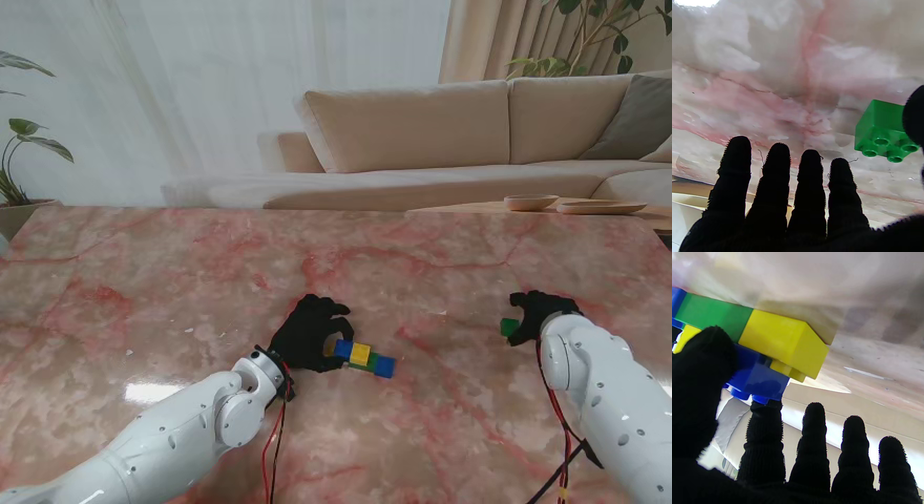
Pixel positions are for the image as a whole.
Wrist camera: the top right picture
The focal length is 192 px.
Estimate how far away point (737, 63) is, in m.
0.115
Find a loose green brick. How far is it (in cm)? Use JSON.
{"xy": [883, 131], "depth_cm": 10.5}
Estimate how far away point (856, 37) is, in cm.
8.6
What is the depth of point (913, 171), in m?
0.179
